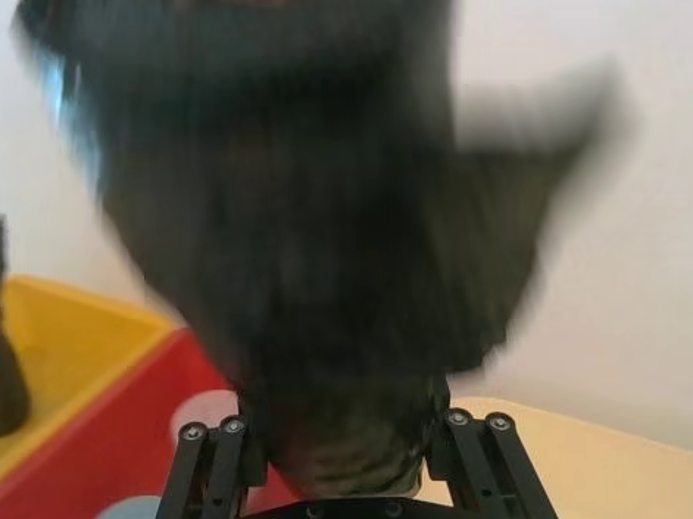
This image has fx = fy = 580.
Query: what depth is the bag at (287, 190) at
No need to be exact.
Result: 7cm
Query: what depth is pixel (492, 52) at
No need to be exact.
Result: 30cm
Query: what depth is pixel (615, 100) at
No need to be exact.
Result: 28cm
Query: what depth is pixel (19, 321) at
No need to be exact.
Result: 48cm
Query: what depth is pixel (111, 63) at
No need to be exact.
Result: 7cm
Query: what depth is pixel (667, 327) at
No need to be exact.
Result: 33cm
